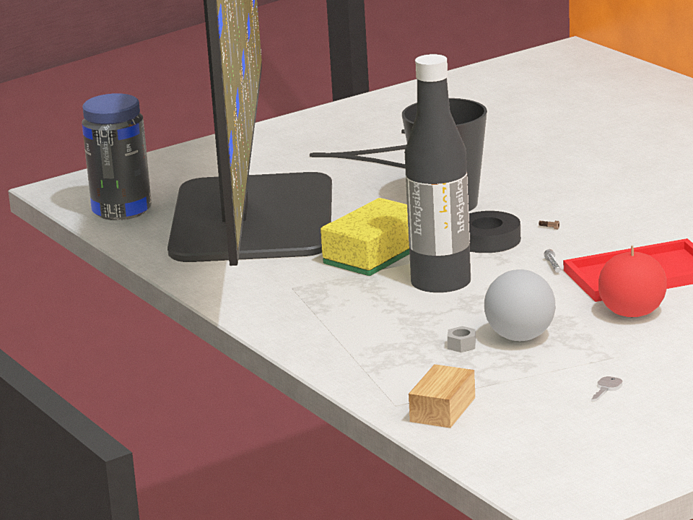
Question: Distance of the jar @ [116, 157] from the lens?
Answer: 2.38 meters

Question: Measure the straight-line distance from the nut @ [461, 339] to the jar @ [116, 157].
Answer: 0.51 meters

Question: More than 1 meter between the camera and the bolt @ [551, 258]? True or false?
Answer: True

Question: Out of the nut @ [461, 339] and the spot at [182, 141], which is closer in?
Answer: The nut @ [461, 339]

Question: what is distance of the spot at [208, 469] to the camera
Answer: 3.32 meters

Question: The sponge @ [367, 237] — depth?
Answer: 2.22 meters

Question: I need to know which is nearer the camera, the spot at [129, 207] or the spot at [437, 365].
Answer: The spot at [437, 365]

